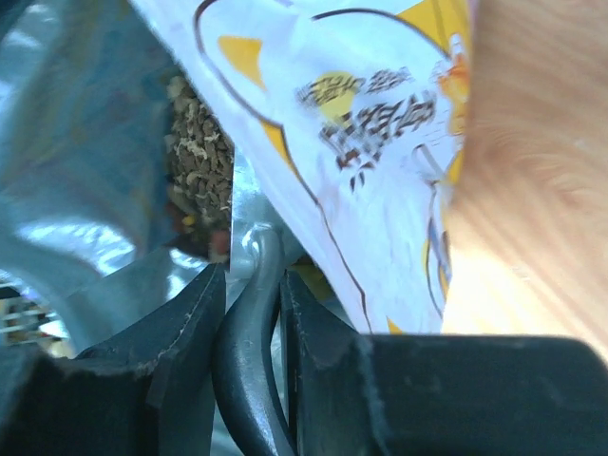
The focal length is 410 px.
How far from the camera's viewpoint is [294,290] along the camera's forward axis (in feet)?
0.38

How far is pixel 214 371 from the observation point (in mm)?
105

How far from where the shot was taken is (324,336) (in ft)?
0.28

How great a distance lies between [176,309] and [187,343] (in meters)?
0.02

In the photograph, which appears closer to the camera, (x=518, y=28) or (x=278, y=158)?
(x=278, y=158)

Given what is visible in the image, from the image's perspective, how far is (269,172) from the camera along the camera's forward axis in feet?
0.36

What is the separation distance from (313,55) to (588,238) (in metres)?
0.22

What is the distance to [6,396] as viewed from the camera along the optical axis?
0.102 ft

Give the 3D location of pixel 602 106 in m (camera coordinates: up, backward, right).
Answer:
(0.070, -0.247, 0.171)

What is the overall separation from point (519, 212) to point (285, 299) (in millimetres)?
225

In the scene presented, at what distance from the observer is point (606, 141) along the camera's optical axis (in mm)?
247

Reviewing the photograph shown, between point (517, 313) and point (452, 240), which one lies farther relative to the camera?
point (452, 240)

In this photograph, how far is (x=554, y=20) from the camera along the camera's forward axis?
260 millimetres

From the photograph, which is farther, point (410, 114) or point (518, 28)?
point (518, 28)

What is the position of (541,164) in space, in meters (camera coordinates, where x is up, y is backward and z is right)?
(0.040, -0.272, 0.150)

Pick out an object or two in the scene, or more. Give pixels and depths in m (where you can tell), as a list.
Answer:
- pet food [203, 161]
- dark grey curved scoop handle [250, 332]: 0.107 m

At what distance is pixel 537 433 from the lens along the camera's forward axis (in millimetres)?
31

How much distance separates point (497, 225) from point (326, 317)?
237mm
